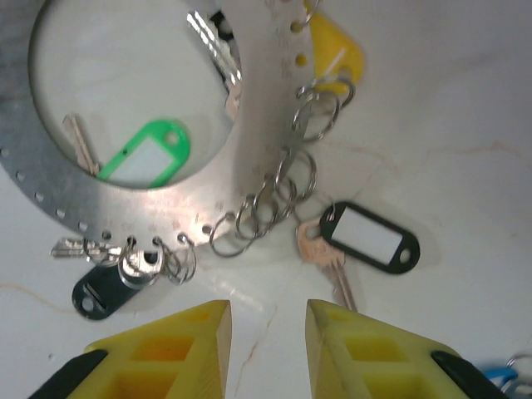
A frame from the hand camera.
Q1. If the green tag at (158,151) and the key at (314,251) were packed in a box in reverse order from how the photo shows them, which side would the green tag at (158,151) be on, left or right?
A1. right

Q2. A hand reaching in from which edge of the photo is more likely to knock the green tag at (158,151), left or right?
A2. left

